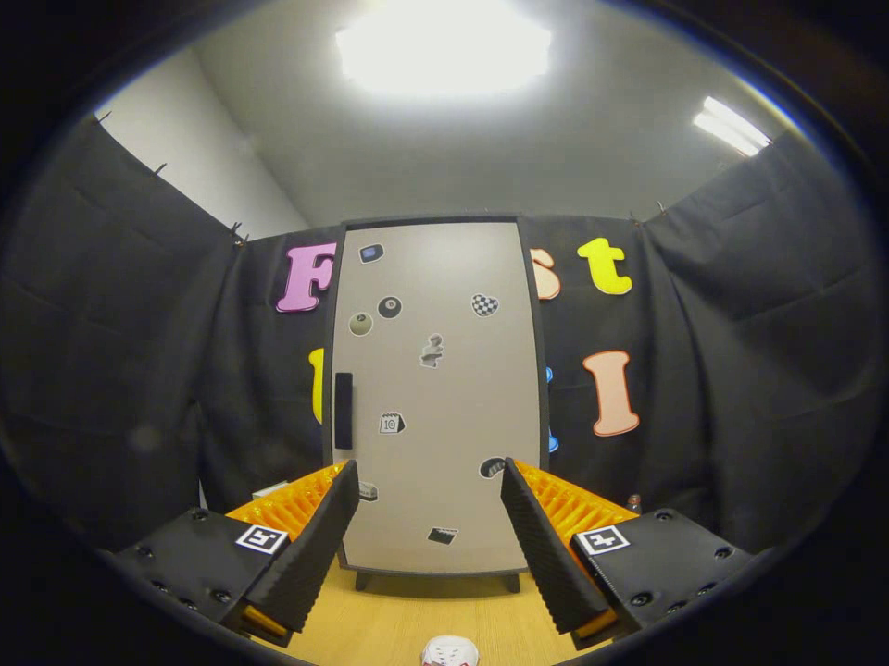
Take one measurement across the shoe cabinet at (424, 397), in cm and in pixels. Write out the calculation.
Actual size ≈ 35.6 cm
Edge pixels: (328, 398), (546, 396)
Apparent size = sqrt((546 - 328)^2 + (398 - 396)^2) = 218 px
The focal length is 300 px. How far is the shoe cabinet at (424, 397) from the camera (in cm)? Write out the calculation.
Distance = focal length * actual size / apparent size = 300 * 35.6 / 218 = 49.0 cm
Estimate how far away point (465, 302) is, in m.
0.508
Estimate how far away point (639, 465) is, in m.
0.810
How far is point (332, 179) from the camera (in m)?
1.819
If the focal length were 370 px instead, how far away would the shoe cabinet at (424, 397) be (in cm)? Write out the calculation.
Distance = focal length * actual size / apparent size = 370 * 35.6 / 218 = 60.4 cm
